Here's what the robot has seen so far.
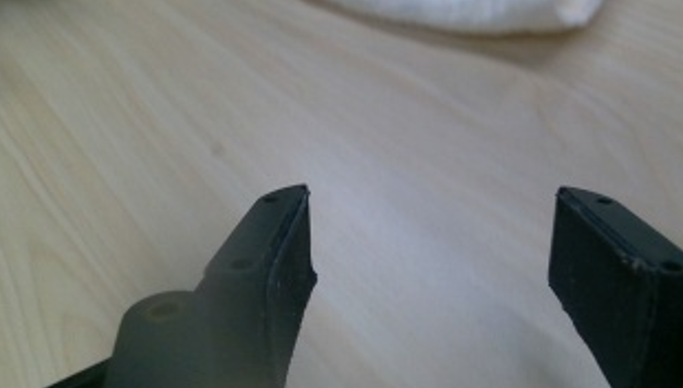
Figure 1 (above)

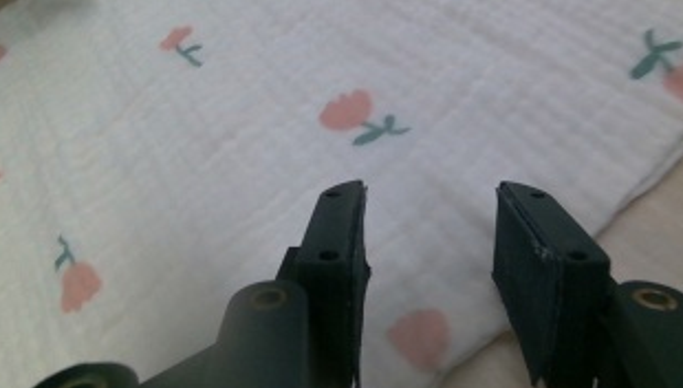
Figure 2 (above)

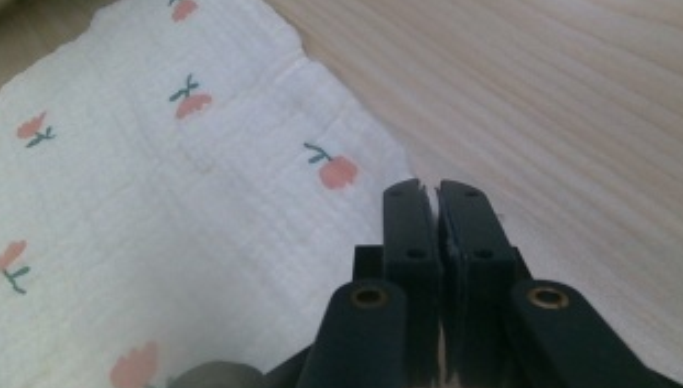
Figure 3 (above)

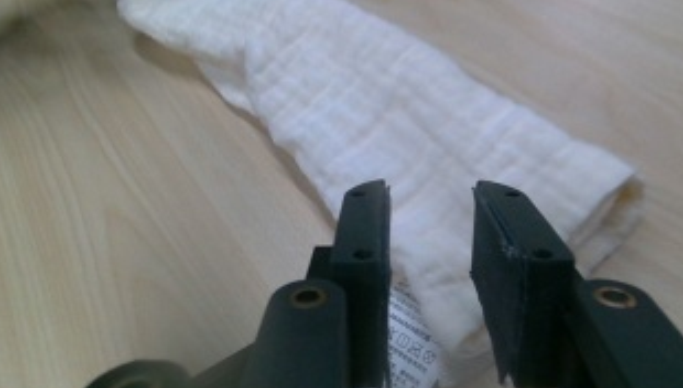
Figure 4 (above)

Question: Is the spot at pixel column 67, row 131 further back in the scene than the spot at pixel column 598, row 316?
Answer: yep

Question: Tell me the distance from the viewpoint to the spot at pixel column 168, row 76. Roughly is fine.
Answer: That's 260mm.

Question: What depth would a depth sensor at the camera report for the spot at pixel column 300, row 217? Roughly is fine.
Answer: About 182mm from the camera.

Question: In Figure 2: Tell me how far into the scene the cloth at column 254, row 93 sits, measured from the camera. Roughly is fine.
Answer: Approximately 171mm.

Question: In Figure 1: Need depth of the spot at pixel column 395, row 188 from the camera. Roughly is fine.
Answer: About 173mm.

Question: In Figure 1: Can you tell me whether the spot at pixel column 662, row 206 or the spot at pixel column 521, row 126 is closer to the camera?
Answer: The spot at pixel column 662, row 206, I think.

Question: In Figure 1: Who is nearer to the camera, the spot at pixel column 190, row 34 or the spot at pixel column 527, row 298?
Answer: Going with the spot at pixel column 527, row 298.

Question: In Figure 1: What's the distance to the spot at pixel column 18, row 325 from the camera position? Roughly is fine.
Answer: It's 186mm away.

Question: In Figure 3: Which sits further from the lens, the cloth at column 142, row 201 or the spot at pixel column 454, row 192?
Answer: It would be the cloth at column 142, row 201.

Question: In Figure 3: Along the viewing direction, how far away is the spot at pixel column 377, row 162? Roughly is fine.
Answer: Around 165mm.

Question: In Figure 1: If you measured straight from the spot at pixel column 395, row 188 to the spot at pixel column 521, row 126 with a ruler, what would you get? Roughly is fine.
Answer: Straight line: 52mm.

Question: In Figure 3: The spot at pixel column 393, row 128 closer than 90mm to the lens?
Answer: nope

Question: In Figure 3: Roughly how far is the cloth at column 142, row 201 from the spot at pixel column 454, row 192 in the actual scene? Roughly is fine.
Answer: My estimate is 139mm.

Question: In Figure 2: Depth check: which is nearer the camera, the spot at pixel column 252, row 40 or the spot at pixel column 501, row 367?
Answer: The spot at pixel column 501, row 367 is the nearer one.

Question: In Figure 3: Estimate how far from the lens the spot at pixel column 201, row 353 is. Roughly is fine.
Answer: Estimated at 154mm.

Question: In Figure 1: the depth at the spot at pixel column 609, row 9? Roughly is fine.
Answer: Estimated at 191mm.

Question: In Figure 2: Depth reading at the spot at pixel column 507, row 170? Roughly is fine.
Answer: I'd estimate 125mm.

